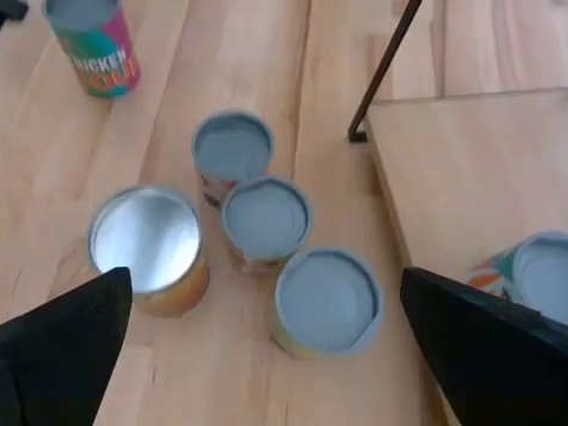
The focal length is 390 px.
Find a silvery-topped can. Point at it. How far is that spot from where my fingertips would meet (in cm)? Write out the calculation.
Where the fingertips would meet: pixel (273, 281), depth ≈ 10.9 cm
Silvery-topped can: pixel (88, 23), depth ≈ 31.6 cm
Forward = object depth - fingertip depth = 31.6 - 10.9 = 20.7 cm
Right of the fingertips ≈ -13.3 cm
Down from the fingertips ≈ -17.8 cm
Straight-line distance = √(forward² + right² + down²) = √(20.7² + (-13.3)² + (-17.8)²) = 30.4 cm
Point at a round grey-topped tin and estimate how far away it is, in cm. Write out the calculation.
Pixel: (146, 237)
Edges: (100, 209), (192, 264)
Apparent size = √((192 - 100)² + (264 - 209)²) = 107 px
Real size ≈ 6.5 cm
Distance = focal length × real size / apparent size = 390 × 6.5 / 107 = 23.7 cm
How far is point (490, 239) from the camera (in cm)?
28.4
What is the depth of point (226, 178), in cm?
28.8
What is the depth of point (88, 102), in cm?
38.3
